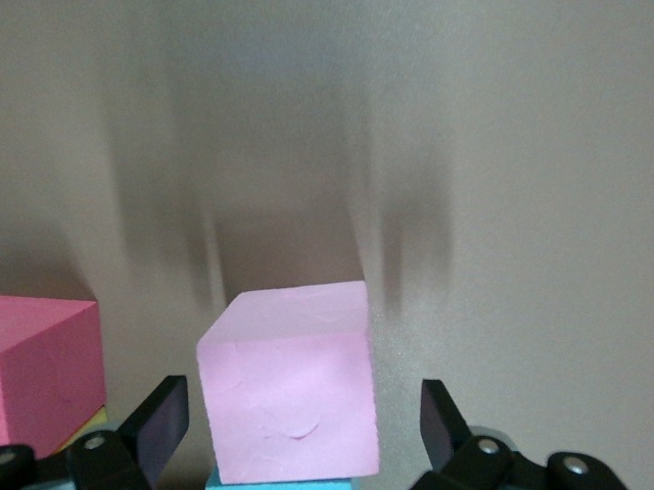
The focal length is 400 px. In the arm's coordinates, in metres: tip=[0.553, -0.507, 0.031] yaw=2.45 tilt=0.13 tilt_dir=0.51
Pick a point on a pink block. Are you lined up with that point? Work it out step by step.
Pink block: at (284, 356)
Going straight down, the gripper lands at: (305, 398)
Gap right in the picture ≈ -0.002 m
Gap up in the picture ≈ 0.034 m
Picture right, in the arm's axes = (cos(yaw), sin(yaw)) = (cos(2.45), sin(2.45)) = (-0.770, 0.638)
Picture up, in the arm's axes = (-sin(yaw), cos(yaw)) = (-0.638, -0.770)
Move = gap right × picture right + gap up × picture up = -0.002 × (-0.770, 0.638) + 0.034 × (-0.638, -0.770) = (-0.020, -0.027) m
New position = tip + move = (0.553, -0.507) + (-0.020, -0.027) = (0.533, -0.534) m
Length of the move = √((-0.020)² + (-0.027)²) = 0.034 m
Lined up (within 0.02 m)? 0.034 ≥ 0.02, so no
